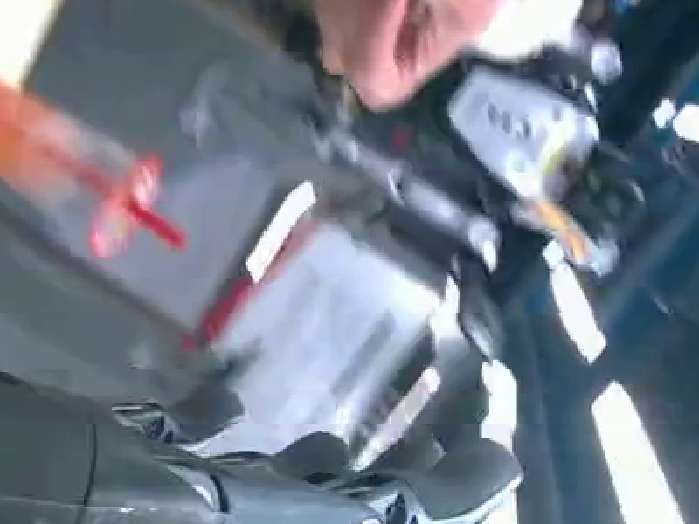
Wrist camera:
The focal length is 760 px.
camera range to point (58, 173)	0.58 meters
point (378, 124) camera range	2.28 meters
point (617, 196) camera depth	2.25 meters
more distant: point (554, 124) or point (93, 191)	point (554, 124)
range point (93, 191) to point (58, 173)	0.03 meters
